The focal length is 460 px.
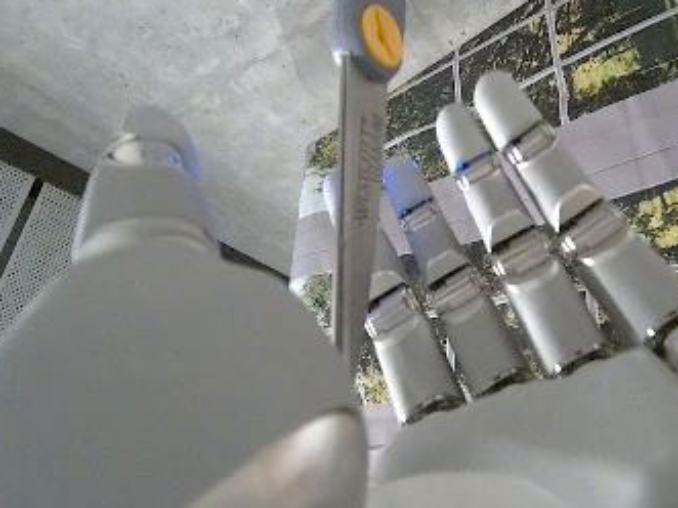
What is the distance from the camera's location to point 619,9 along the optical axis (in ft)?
2.229

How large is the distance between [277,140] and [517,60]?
26.43 inches

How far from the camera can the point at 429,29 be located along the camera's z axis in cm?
96.7

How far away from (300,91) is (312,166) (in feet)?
0.577

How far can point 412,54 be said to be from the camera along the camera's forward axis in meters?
1.013

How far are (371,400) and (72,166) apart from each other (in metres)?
1.194

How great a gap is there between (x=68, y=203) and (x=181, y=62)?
0.547 m

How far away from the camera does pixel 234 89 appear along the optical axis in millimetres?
1183

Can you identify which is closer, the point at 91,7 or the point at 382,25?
the point at 382,25

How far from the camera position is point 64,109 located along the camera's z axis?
1.329 meters

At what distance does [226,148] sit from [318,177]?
0.381 m

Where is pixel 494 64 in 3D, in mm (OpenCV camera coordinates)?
(300, -336, 839)

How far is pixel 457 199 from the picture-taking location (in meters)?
0.759

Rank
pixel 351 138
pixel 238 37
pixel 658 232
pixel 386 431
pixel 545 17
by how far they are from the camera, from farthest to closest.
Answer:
pixel 238 37
pixel 545 17
pixel 386 431
pixel 658 232
pixel 351 138

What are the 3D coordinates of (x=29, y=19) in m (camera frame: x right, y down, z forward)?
(-0.611, -0.445, 1.151)

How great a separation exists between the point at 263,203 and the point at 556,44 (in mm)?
965

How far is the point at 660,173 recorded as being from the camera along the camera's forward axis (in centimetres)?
52.9

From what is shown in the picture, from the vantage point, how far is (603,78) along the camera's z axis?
0.650 meters

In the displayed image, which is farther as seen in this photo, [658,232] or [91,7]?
[91,7]

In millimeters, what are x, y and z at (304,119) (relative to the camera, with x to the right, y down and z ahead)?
(-72, -307, 1203)

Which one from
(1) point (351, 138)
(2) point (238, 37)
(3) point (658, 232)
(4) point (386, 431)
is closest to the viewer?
(1) point (351, 138)

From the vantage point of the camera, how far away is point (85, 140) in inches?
55.24
